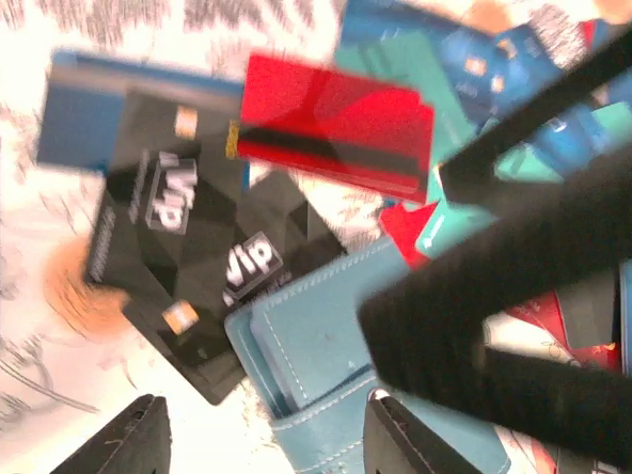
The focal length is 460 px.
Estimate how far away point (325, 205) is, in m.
0.210
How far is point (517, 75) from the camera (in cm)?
25.9
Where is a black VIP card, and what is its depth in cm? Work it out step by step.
Position in the image: (287, 242)
Opposite edges: (167, 359), (315, 211)
Span in pixels = sqrt((315 - 167)^2 + (359 - 211)^2) = 209 px
Actual span ≈ 8.9 cm
Distance = focal length * actual span / span in pixels = 460 * 8.9 / 209 = 19.6 cm
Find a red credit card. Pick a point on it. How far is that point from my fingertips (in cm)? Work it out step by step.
Where the fingertips would meet: at (269, 422), depth ≈ 9.5 cm
Red credit card: at (338, 125), depth ≈ 21.7 cm
Ahead = object depth - fingertip depth = 21.7 - 9.5 = 12.2 cm
Right of the fingertips ≈ 3.5 cm
Down from the fingertips ≈ -9.5 cm
Straight-line distance = sqrt(ahead^2 + right^2 + down^2) = sqrt(12.2^2 + 3.5^2 + (-9.5)^2) = 15.9 cm
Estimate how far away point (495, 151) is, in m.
0.135
